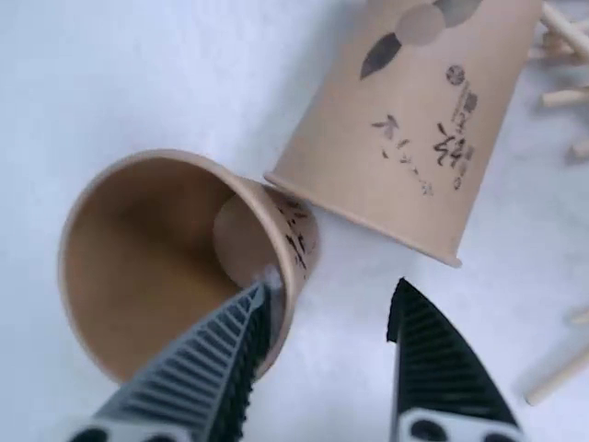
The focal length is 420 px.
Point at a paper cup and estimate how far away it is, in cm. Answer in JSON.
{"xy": [389, 149], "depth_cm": 11.5}
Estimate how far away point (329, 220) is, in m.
0.180
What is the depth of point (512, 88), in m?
0.124
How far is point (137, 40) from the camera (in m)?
0.188
